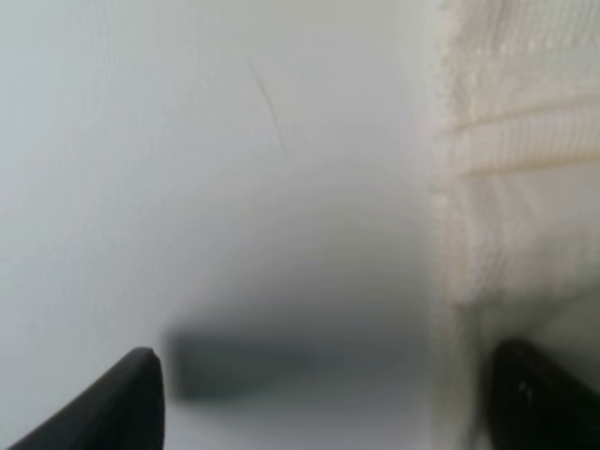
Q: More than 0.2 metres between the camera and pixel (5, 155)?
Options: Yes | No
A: No
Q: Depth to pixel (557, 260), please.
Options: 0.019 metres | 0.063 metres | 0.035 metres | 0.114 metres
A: 0.114 metres
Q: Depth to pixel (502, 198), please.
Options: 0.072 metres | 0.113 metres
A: 0.113 metres
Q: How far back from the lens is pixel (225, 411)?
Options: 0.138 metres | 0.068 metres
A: 0.138 metres
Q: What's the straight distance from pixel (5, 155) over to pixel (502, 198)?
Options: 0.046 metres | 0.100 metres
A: 0.100 metres
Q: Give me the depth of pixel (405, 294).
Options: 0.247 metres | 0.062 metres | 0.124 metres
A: 0.124 metres
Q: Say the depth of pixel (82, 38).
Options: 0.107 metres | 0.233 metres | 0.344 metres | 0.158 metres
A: 0.107 metres
